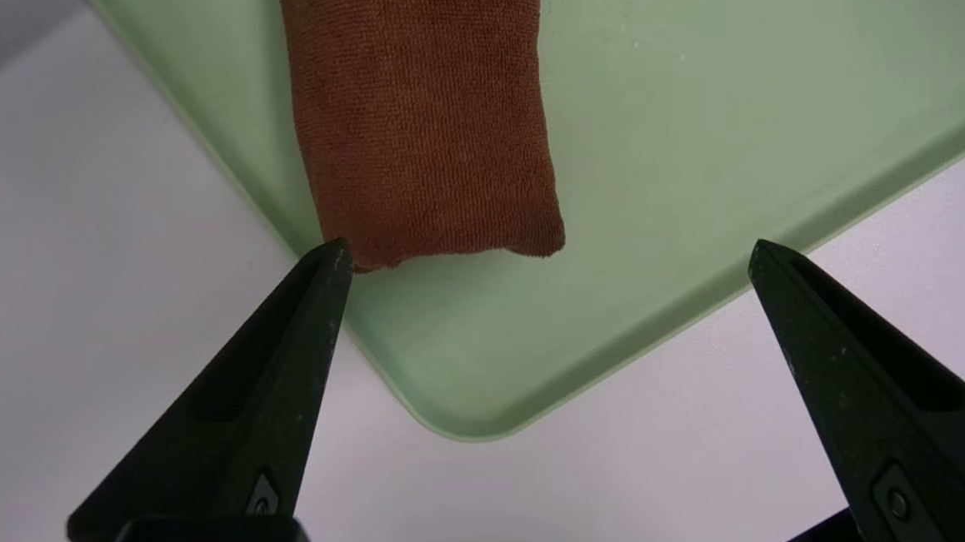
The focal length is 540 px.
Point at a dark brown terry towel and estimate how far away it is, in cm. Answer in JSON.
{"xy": [410, 40], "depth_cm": 14.3}
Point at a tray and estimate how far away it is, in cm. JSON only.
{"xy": [766, 94], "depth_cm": 21.4}
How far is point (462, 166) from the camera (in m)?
0.155
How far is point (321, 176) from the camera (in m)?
0.167
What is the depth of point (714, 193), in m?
0.222
